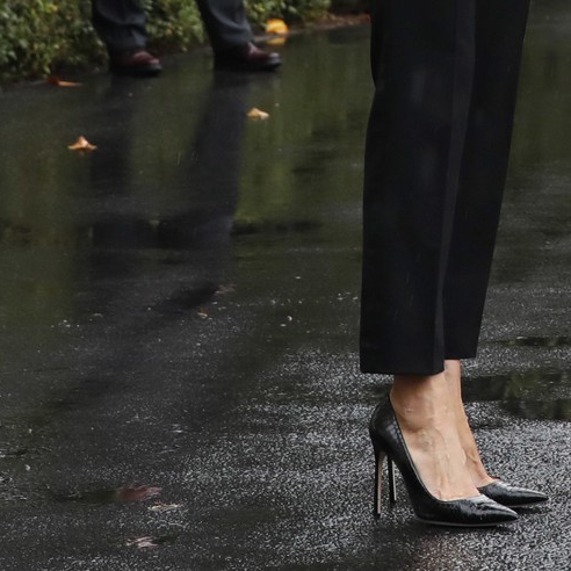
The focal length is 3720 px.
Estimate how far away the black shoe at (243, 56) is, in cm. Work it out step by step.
Edge pixels: (214, 56), (281, 59)
True size parallel to the image plane: about 37.7 cm
Apparent size = sqrt((281 - 214)^2 + (59 - 56)^2) = 67 px
Depth = focal length * true size / apparent size = 3720 * 37.7 / 67 = 2093.2 cm
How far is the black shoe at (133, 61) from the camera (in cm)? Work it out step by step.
Edge pixels: (109, 65), (162, 65)
True size parallel to the image plane: about 29.2 cm
Apparent size = 162 - 109 = 53 px
Depth = focal length * true size / apparent size = 3720 * 29.2 / 53 = 2049.5 cm
